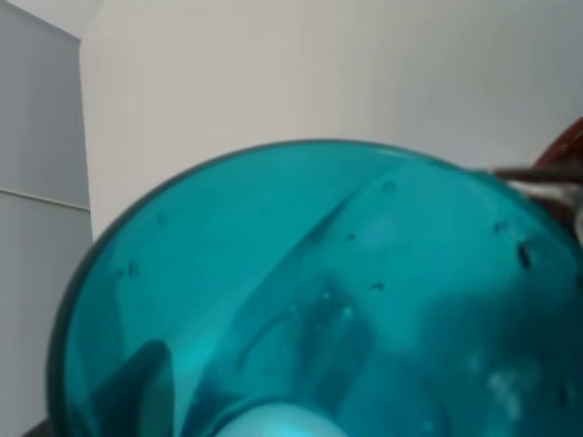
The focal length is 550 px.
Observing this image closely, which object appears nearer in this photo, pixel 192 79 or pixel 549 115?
pixel 549 115

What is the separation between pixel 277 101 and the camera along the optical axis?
32.8cm

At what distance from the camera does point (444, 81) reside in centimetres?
24.9

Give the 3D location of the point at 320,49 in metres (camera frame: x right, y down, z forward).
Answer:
(0.017, -0.093, 0.312)

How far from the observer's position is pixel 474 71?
0.239 meters

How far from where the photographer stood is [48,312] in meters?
0.502

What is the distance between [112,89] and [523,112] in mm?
376

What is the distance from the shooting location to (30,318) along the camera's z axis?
0.489m

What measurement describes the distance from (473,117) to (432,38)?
0.049 meters

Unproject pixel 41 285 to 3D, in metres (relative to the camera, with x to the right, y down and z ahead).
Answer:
(-0.225, 0.063, 0.506)

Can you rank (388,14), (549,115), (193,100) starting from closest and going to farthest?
(549,115), (388,14), (193,100)

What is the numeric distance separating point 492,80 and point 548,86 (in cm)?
2.4

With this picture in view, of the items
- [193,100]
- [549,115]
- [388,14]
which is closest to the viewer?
[549,115]

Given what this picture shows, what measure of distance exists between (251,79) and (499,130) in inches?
6.86

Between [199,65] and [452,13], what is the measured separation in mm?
201

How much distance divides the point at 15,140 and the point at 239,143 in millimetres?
298

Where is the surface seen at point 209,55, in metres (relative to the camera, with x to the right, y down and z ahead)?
(-0.056, -0.113, 0.392)

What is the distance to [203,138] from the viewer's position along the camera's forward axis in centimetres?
37.6

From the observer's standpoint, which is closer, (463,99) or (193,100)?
(463,99)

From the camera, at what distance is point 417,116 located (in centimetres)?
25.5

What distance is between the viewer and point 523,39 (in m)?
0.226

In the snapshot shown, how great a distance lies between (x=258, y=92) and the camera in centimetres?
34.3
